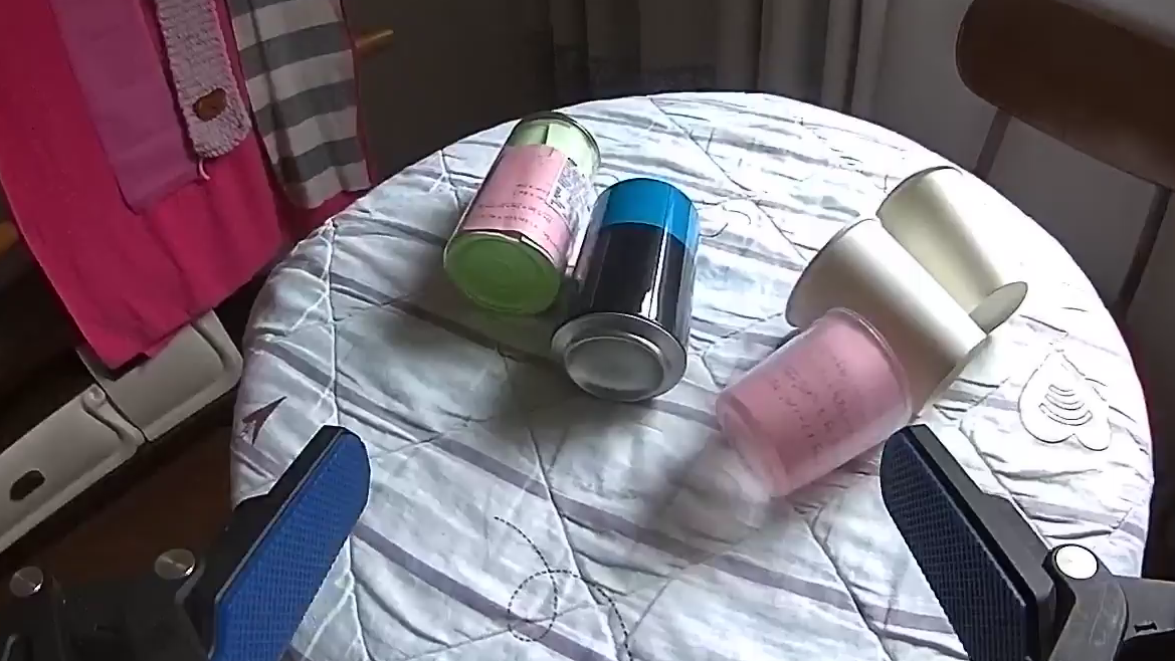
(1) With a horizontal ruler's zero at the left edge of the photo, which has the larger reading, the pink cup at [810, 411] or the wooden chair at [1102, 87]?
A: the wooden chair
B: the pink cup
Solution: A: the wooden chair
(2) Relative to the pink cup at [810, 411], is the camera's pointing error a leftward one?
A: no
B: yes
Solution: B: yes
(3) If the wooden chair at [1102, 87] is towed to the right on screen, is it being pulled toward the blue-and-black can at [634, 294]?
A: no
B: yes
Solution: A: no
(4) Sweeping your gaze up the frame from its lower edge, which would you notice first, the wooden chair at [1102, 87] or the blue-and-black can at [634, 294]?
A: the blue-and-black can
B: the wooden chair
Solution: A: the blue-and-black can
